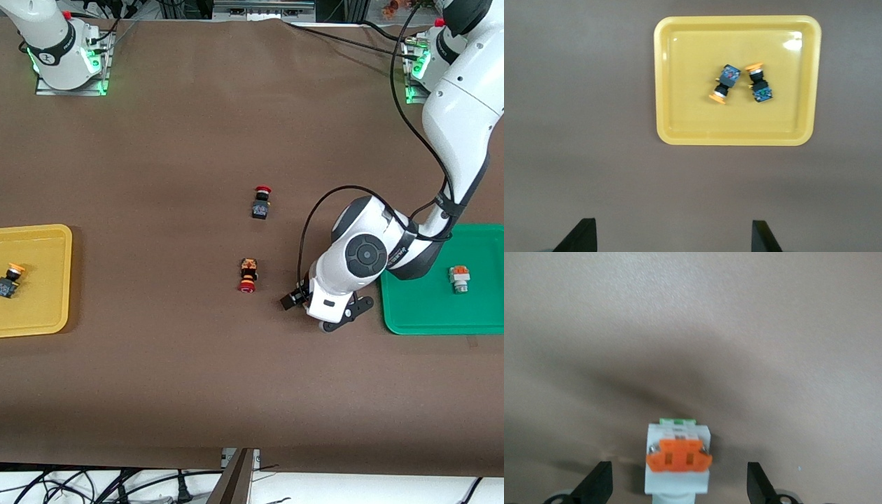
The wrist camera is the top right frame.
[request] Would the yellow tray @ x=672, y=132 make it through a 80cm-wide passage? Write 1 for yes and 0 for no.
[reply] 1
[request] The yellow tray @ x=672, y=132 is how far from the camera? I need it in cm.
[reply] Estimated at 59.7cm.
